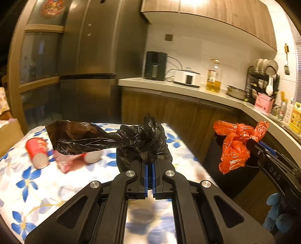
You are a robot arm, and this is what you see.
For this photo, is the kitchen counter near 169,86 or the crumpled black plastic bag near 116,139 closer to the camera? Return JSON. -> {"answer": "crumpled black plastic bag"}
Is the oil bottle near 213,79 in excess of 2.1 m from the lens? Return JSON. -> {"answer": false}
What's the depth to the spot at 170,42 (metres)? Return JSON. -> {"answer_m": 1.113}
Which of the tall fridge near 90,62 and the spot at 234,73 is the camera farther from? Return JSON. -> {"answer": "spot at 234,73"}
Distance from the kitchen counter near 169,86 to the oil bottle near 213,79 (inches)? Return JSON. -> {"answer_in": 21.4}
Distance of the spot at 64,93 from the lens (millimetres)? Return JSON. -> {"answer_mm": 929}
